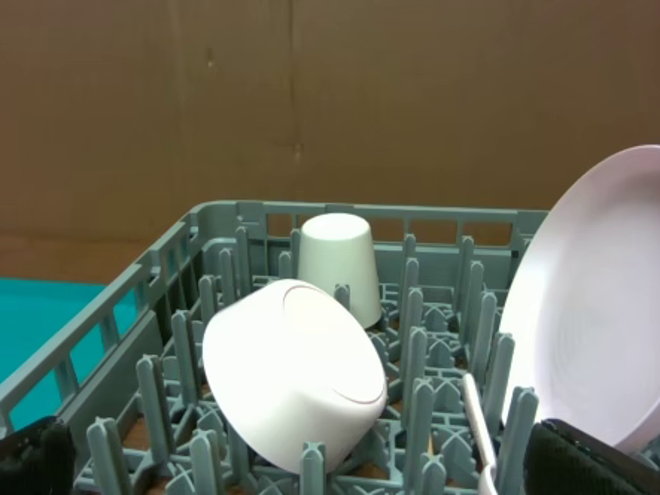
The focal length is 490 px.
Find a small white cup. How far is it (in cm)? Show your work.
Location: (335, 263)
Edges: (298, 276), (374, 267)
Size in the image = sqrt((374 - 298)^2 + (276 - 267)^2) = 77 px
Physical size: about 6.4 cm
Distance = focal length * physical size / size in the image = 490 * 6.4 / 77 = 40.7 cm
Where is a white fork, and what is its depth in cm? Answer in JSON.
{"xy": [484, 442], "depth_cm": 29.1}
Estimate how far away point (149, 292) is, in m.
0.395
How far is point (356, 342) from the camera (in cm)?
30.3
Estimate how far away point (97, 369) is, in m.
0.323
